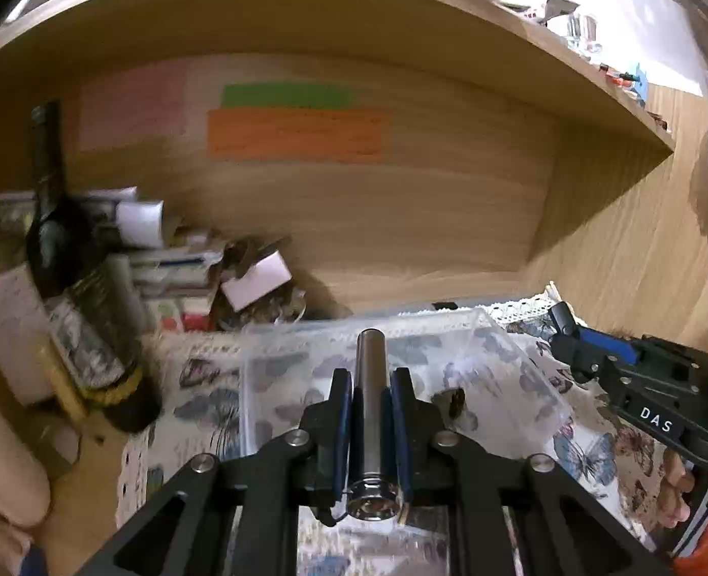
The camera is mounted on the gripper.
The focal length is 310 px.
Distance of the steel tube from the lens (centimetres)? Answer "can't see it" if you can't see it.
Answer: 10.6 centimeters.
